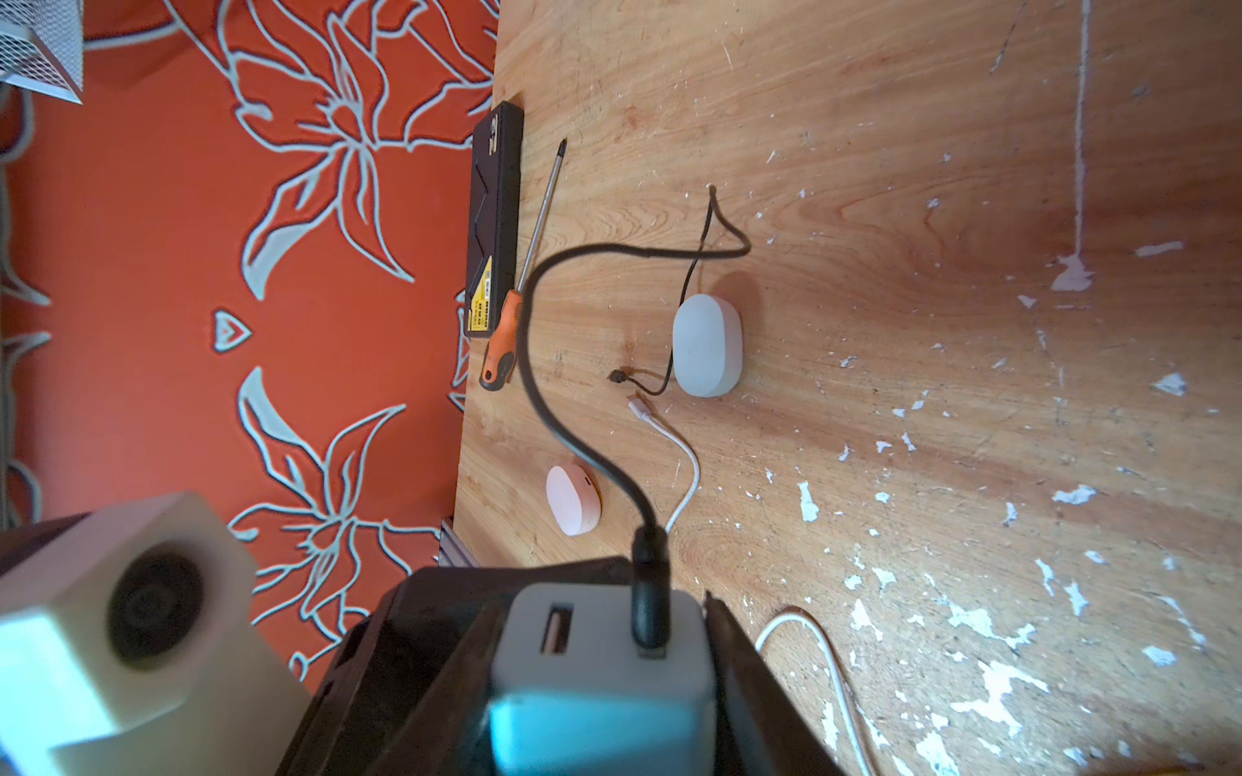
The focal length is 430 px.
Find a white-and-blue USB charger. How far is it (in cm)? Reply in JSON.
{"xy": [599, 665], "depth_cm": 7.4}
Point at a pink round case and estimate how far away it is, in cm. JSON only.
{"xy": [571, 496], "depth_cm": 36.5}
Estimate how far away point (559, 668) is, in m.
0.074
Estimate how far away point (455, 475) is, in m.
0.673
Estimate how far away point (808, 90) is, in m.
0.244
